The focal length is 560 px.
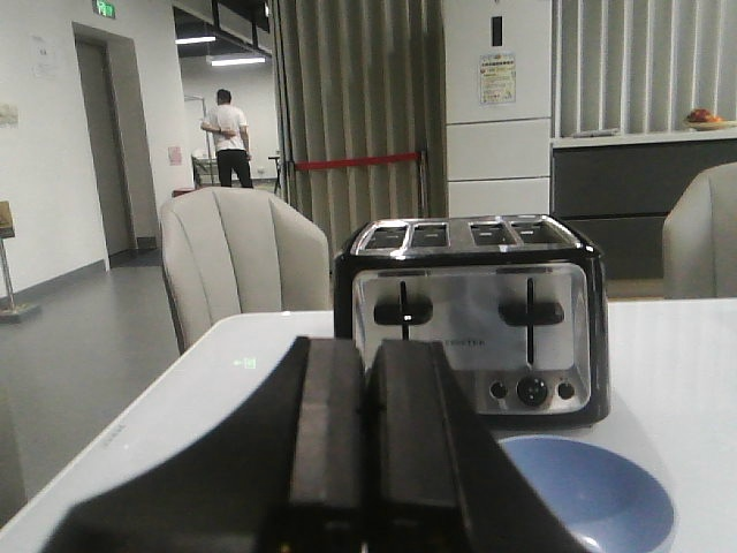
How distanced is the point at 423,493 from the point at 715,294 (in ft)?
5.929

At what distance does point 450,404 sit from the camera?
9.2 cm

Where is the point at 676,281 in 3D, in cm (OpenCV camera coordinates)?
(84.9, 8.5, 157.4)

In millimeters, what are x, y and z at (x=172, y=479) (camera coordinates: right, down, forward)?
(-23, 27, 67)

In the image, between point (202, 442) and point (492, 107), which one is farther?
point (492, 107)

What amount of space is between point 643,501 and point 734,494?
119mm

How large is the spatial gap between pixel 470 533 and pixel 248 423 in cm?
3.5

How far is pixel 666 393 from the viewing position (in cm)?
60.1

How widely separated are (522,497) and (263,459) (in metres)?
0.033

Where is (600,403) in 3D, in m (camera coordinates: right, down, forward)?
(0.212, 0.140, 0.521)

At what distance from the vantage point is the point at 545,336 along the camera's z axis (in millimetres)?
519

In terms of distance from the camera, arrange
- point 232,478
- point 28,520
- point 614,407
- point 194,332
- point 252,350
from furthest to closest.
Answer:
point 194,332 > point 252,350 > point 614,407 > point 28,520 > point 232,478

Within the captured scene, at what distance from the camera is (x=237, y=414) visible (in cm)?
8.5

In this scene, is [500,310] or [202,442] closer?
[202,442]

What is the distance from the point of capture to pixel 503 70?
3.180 meters

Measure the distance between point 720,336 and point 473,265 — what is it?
1.442 ft

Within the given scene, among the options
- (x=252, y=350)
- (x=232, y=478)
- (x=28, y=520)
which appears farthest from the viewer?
(x=252, y=350)

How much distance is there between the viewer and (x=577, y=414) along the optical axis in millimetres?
520

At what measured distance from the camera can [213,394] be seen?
66.4 centimetres

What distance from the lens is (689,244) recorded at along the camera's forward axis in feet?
5.116

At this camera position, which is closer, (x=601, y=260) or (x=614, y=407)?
(x=601, y=260)

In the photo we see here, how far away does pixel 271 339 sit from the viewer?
0.837 metres

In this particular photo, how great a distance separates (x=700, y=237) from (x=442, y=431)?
174.0 cm
